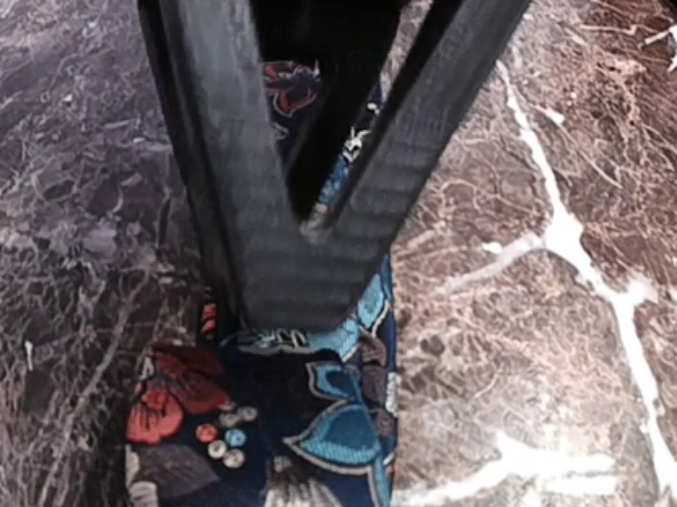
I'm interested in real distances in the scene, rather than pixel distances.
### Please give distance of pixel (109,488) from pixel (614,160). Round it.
18 cm

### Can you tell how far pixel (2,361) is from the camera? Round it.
12 cm

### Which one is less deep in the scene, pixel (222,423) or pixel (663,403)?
Pixel (222,423)

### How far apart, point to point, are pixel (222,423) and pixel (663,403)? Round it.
11 cm

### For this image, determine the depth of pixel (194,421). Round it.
8 cm

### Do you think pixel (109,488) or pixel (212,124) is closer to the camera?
Pixel (212,124)

